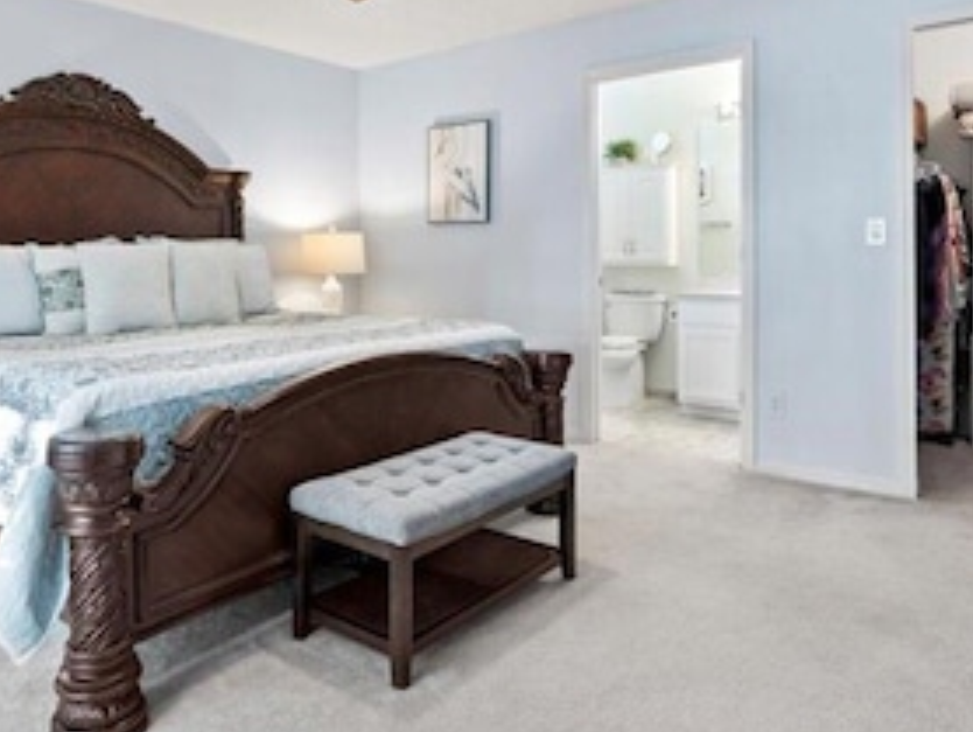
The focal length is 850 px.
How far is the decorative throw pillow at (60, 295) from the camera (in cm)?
359.6
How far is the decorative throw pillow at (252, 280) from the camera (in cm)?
441.8
